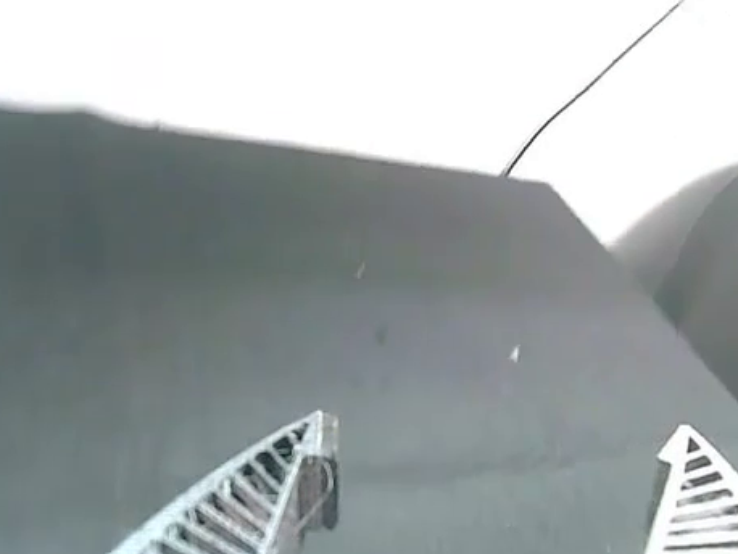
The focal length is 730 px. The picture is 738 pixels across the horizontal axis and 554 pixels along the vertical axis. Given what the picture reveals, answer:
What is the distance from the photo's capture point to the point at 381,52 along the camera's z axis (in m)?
0.546

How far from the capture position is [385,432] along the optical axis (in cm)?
36.9

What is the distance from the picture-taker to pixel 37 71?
0.472 m

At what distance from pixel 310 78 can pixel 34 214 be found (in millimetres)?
226

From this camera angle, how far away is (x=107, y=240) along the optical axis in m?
0.407

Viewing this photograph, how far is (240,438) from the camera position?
13.15 inches

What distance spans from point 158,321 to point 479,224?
0.287 meters

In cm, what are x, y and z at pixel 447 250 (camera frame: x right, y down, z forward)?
(5.6, -1.9, 53.0)

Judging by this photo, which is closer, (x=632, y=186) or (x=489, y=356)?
(x=489, y=356)

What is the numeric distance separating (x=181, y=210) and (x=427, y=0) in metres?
0.234

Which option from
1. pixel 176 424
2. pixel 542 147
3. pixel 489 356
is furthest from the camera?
pixel 542 147

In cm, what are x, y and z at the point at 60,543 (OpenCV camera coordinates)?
(-11.4, 9.9, 26.8)

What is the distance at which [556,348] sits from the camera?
482mm

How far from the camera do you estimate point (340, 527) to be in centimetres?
31.6

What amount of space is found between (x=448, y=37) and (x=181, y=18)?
7.71 inches

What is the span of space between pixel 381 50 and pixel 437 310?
205 millimetres

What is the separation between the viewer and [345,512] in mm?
323

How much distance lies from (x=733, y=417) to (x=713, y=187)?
0.347 meters

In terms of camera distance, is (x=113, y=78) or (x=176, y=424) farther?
(x=113, y=78)

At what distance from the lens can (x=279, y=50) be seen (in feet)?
1.703

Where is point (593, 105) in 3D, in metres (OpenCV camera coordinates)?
(0.194, -0.148, 0.645)

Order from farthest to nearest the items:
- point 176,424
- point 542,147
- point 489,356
point 542,147 > point 489,356 > point 176,424
